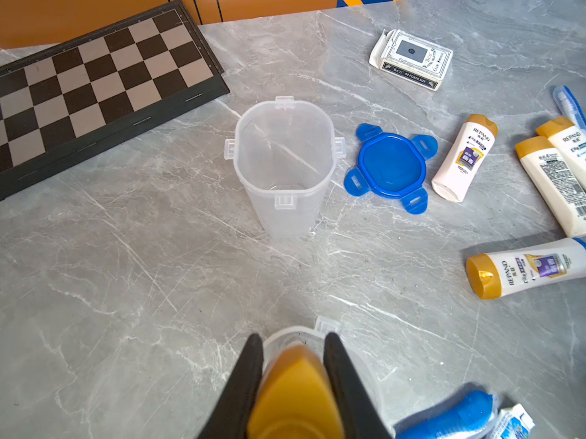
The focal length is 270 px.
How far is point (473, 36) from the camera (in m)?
0.43
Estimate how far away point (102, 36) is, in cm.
37.7
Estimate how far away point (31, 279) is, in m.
0.30
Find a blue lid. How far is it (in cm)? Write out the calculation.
Pixel: (389, 172)
Endpoints: (357, 162), (425, 175)
Span in the image = √((425 − 357)² + (175 − 162)²) = 69 px
Physical span ≈ 8.6 cm
Depth = focal length × physical span ÷ span in the image = 270 × 8.6 ÷ 69 = 33.7 cm
